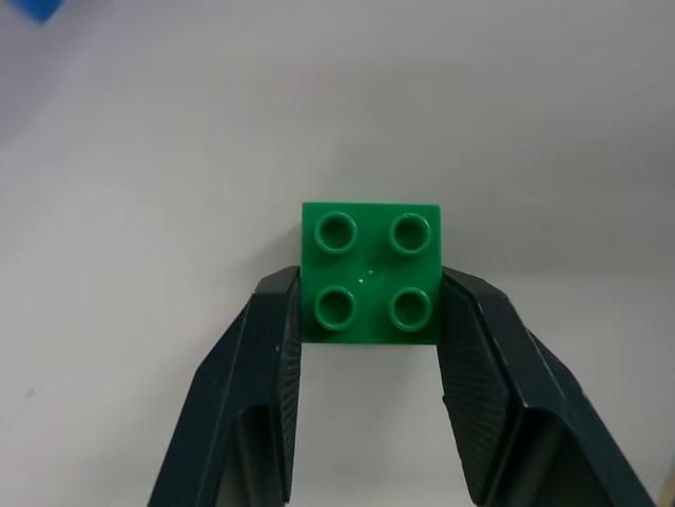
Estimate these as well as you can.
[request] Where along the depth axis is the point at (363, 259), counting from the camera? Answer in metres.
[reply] Around 0.092 metres.
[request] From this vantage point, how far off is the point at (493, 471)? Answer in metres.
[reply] Around 0.065 metres.
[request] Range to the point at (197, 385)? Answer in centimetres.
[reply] Around 6.4 centimetres.
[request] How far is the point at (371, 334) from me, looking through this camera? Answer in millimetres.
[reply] Around 90 millimetres.
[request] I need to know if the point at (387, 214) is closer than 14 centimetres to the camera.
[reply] Yes.
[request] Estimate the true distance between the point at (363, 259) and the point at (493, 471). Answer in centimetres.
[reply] Around 4.7 centimetres.
